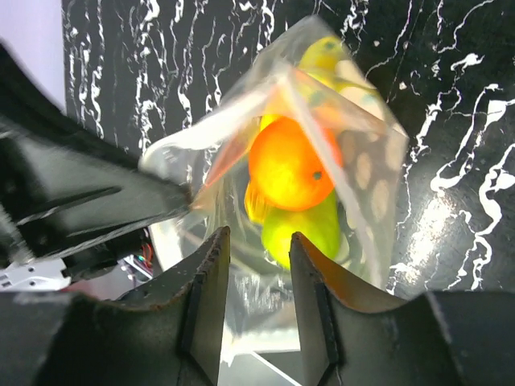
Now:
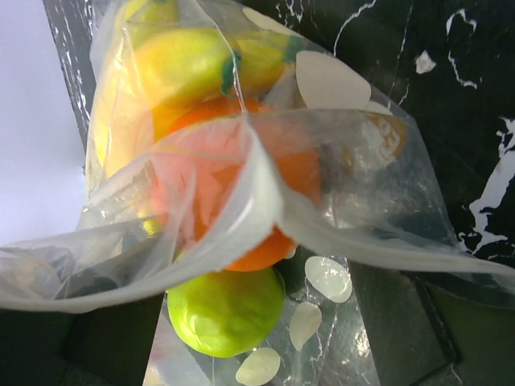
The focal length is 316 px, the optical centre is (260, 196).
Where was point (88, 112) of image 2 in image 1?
[98, 102]
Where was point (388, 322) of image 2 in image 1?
on the gripper
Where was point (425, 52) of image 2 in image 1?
[403, 82]
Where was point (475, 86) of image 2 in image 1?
[419, 94]
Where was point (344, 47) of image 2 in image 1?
[370, 76]
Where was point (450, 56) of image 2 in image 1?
[411, 84]
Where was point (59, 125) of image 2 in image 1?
hidden
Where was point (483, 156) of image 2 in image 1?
[421, 118]
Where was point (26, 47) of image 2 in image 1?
[25, 36]
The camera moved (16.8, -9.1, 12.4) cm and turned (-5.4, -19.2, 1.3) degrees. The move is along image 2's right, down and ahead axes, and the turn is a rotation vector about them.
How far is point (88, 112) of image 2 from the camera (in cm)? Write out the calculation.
Match in image 1: (98, 102)
Lens distortion: small
Without the rotation = (98, 102) rotated by (5.4, 19.2, -1.3) degrees = (211, 83)
Shift in x = 211 - 88 = 123 px
Pixels from centre = 211 - 260 = -49 px
Depth = (focal length * move right - pixels from centre * move ahead) / shift = (316 * 16.8 - (-49) * 12.4) / 123 = (5308.8 - (-607.6)) / 123 = 5916.4 / 123 = 48.1 cm
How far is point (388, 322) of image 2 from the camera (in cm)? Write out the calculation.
Match in image 1: it moves with the camera, so can't triangulate
Depth ≈ 10.2 cm
